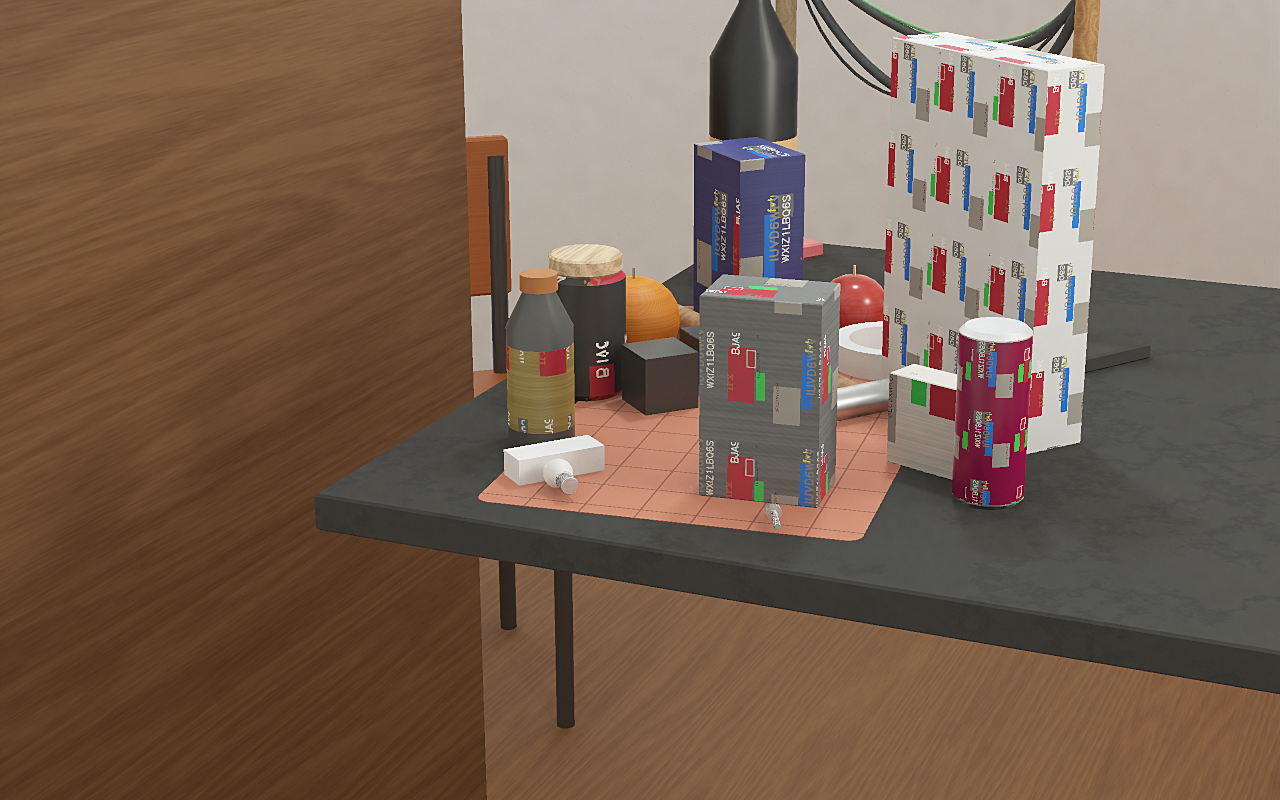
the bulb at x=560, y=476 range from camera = 1.5m.
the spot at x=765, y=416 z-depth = 1.5m.
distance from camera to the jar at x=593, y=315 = 1.7m.
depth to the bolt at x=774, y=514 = 1.5m.
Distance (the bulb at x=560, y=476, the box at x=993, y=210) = 0.4m.
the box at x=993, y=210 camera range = 1.6m.
